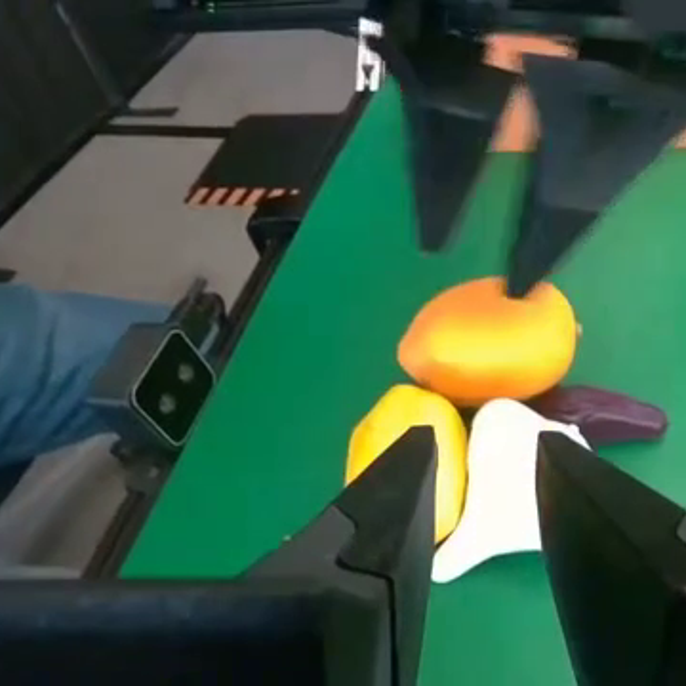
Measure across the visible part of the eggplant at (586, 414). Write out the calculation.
True size ≈ 5.4 cm
Edge pixels: (532, 401), (662, 434)
Apparent size = √((662 − 532)² + (434 − 401)²) = 134 px
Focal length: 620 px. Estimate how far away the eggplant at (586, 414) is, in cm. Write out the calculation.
Depth = focal length × true size ÷ apparent size = 620 × 5.4 ÷ 134 = 25.0 cm
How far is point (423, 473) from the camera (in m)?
0.085
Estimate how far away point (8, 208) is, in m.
1.998
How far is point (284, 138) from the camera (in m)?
2.057
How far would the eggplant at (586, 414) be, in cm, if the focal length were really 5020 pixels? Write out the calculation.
Depth = focal length × true size ÷ apparent size = 5020 × 5.4 ÷ 134 = 202.3 cm
